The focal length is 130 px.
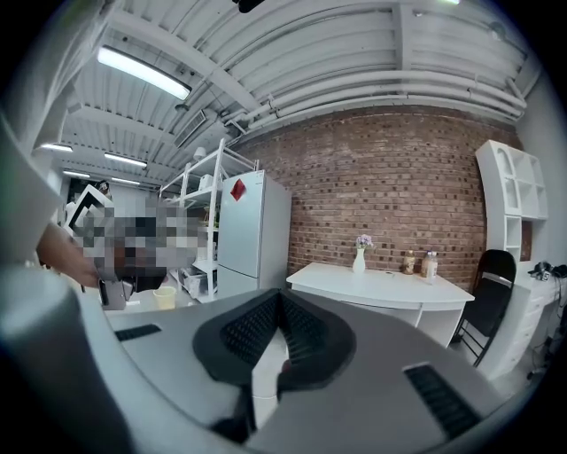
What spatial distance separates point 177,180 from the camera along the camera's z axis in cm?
217.1

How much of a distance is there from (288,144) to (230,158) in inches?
30.53

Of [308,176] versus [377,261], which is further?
[308,176]

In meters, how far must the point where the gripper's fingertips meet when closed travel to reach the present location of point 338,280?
0.91

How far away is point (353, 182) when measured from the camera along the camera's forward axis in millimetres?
1216

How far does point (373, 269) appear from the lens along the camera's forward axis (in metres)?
1.07

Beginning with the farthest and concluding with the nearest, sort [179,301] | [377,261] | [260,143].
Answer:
[260,143] > [179,301] > [377,261]

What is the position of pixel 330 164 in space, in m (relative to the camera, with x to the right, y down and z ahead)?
(0.534, -0.645, 1.341)

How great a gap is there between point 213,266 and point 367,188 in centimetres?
172.9

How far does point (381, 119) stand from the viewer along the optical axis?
3.450 ft

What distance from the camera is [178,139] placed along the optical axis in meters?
2.03

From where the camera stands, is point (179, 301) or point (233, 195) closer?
point (233, 195)

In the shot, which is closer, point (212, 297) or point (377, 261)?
point (377, 261)

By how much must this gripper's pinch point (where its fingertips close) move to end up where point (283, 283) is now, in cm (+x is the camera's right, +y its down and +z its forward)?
(3.2, 60.0, 129.9)

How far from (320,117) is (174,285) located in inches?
132.79

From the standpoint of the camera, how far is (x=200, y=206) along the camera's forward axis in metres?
2.31

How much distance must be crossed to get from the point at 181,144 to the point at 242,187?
7.925ft

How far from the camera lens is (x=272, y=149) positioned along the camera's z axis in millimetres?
1773

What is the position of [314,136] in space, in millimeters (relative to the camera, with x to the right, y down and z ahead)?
(409, -1079, 1456)

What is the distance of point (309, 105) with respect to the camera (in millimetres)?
1271

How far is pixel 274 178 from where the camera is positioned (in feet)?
5.61

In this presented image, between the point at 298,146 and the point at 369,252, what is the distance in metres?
1.46

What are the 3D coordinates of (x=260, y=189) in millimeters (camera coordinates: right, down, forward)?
(-159, -265, 1005)

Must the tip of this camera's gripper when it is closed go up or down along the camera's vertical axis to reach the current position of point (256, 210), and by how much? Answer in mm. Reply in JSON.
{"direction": "up", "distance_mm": 155}

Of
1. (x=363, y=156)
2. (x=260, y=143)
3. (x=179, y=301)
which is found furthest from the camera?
(x=260, y=143)

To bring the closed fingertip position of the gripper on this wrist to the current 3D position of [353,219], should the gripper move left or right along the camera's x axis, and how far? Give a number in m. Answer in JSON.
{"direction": "right", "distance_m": 0.700}

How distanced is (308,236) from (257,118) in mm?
1799
